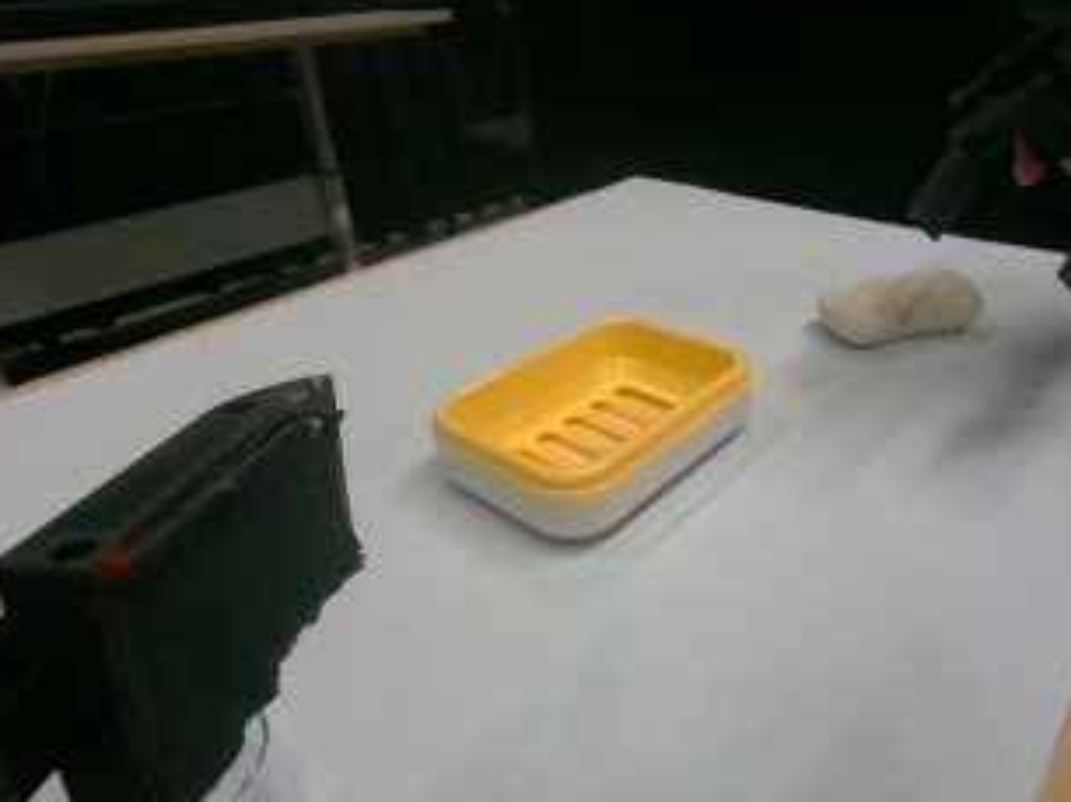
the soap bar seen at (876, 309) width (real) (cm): 3.6
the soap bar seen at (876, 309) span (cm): 9.2
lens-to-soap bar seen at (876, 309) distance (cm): 42.3
